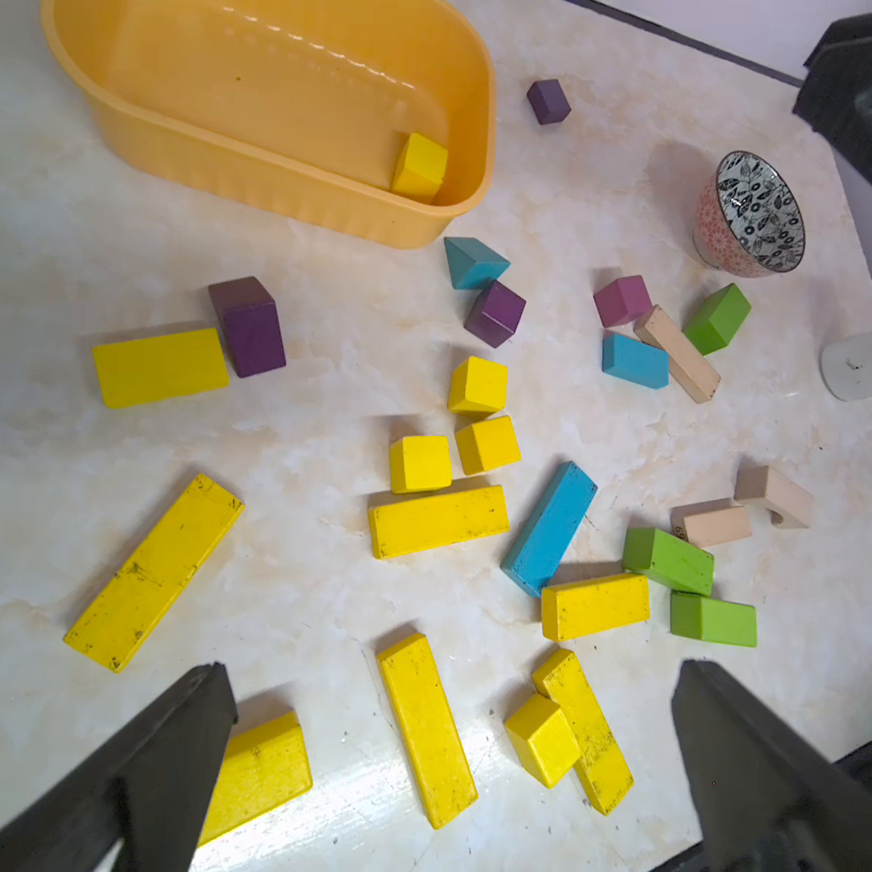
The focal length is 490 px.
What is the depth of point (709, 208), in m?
0.45
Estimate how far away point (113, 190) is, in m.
0.29
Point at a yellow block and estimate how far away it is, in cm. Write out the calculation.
Location: (117, 625)
Endpoints: (132, 555), (179, 593)
Apparent size = √((179 − 132)² + (593 − 555)²) = 60 px
Physical size ≈ 2.9 cm
Depth = focal length × physical size ÷ apparent size = 490 × 2.9 ÷ 60 = 23.7 cm
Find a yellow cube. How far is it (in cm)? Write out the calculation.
Location: (538, 728)
Endpoints: (518, 753), (570, 728)
Apparent size = √((570 − 518)² + (753 − 728)²) = 58 px
Physical size ≈ 3.4 cm
Depth = focal length × physical size ÷ apparent size = 490 × 3.4 ÷ 58 = 28.7 cm
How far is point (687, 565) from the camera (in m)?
0.36
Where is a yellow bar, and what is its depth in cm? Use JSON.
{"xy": [606, 779], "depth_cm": 31.5}
